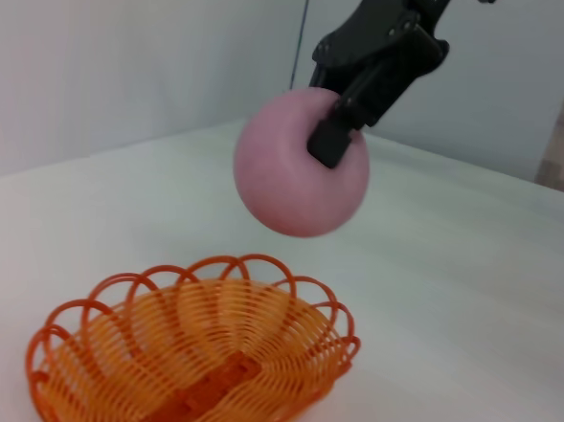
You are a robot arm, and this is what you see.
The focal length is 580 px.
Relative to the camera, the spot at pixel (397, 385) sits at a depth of 33.2 cm.
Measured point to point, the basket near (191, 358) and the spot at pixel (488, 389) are 17.4 cm apart.
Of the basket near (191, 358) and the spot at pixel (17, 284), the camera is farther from the spot at pixel (17, 284).
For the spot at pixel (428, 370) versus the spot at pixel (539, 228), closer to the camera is the spot at pixel (428, 370).
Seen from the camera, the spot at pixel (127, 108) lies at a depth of 60.0 cm.
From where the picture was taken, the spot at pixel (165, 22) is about 60.0 cm away.
